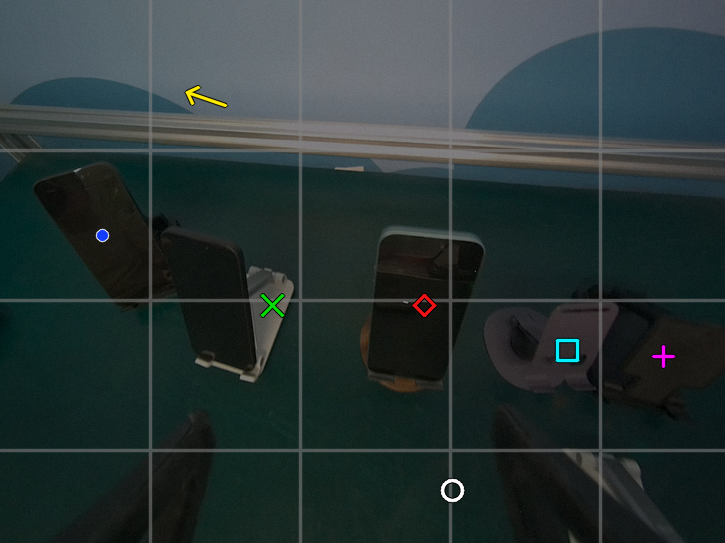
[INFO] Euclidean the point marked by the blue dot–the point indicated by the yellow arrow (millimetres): 238
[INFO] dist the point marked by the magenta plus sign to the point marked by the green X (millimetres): 367
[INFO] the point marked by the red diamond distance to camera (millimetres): 234
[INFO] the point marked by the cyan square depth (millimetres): 283
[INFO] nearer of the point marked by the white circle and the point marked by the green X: point marked by the white circle
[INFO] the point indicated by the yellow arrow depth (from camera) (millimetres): 413
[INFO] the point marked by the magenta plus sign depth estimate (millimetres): 275
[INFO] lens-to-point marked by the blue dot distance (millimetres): 300
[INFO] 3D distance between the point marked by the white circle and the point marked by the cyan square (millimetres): 153
